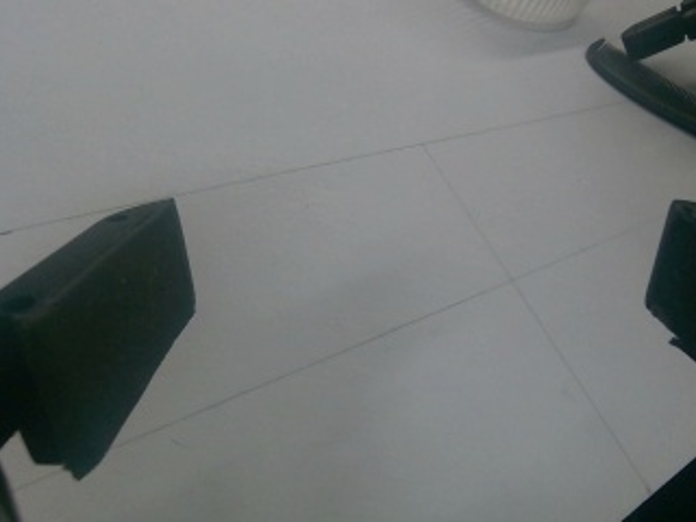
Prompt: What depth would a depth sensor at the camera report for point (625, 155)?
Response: I'd say 30.0 cm.

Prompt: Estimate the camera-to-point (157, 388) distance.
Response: The depth is 16.9 cm.

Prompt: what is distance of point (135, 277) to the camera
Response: I'd estimate 7.4 cm.

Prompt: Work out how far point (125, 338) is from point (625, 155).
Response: They're about 32.7 cm apart.

